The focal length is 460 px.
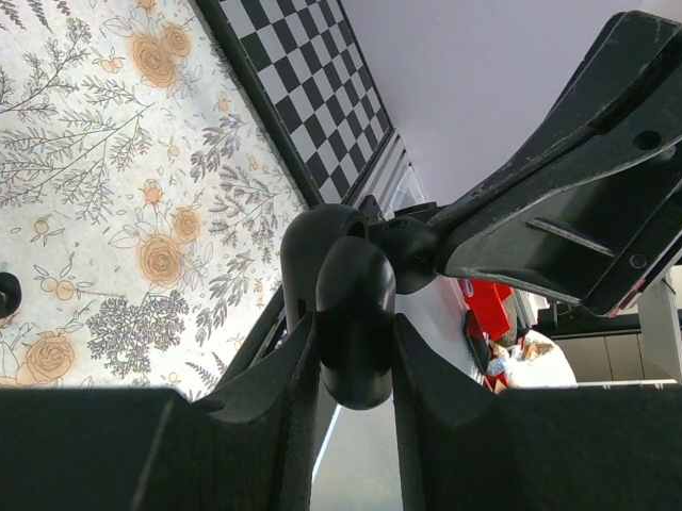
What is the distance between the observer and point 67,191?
0.315m

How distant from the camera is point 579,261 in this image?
0.170 meters

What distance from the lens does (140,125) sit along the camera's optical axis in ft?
1.225

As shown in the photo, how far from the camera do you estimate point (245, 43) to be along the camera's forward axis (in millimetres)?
475

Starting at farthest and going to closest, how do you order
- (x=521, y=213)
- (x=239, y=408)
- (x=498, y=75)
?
(x=498, y=75), (x=521, y=213), (x=239, y=408)

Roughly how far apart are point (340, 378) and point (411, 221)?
53mm

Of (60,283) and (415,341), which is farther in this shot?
(60,283)

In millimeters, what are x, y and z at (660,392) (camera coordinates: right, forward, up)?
(24, 33, -10)

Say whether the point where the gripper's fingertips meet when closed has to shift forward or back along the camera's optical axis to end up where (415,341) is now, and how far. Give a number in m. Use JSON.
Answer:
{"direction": "back", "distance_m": 0.034}

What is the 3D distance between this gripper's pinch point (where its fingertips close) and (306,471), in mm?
57

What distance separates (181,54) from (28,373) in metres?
0.295

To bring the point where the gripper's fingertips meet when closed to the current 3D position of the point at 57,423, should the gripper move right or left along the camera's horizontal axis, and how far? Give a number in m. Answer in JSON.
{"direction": "left", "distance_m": 0.026}

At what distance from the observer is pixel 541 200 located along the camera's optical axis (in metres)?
0.142

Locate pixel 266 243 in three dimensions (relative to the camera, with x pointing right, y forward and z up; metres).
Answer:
(-0.076, 0.478, 0.012)

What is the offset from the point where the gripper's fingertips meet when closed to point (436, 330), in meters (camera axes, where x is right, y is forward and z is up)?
(0.171, 0.687, -0.118)

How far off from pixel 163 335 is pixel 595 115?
1.057ft

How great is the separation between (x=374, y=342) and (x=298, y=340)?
25 millimetres

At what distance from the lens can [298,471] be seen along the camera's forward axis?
89 mm

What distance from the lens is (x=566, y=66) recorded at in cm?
68.3

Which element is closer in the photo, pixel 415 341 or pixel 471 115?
pixel 415 341

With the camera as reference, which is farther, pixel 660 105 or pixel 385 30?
pixel 385 30

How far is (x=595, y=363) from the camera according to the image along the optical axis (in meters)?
4.132

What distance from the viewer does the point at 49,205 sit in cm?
30.3

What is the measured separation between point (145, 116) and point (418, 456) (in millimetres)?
376

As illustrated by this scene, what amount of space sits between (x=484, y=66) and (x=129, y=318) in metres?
0.642

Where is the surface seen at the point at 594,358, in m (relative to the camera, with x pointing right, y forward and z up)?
(2.378, 4.143, -0.966)

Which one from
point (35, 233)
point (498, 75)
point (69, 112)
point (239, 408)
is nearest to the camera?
point (239, 408)
